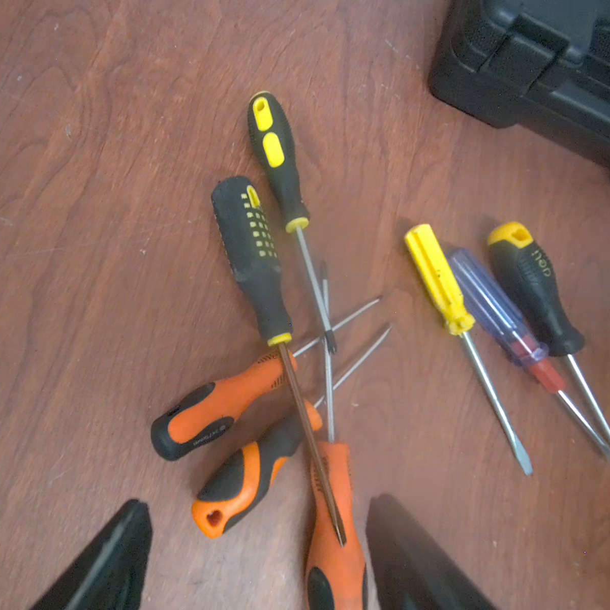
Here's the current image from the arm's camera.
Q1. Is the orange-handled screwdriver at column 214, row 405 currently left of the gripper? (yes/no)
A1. yes

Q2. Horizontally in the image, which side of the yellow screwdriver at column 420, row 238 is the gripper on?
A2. left

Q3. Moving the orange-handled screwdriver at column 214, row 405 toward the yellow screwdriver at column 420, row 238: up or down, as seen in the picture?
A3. up

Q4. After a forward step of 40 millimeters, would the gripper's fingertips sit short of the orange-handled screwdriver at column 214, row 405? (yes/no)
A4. yes

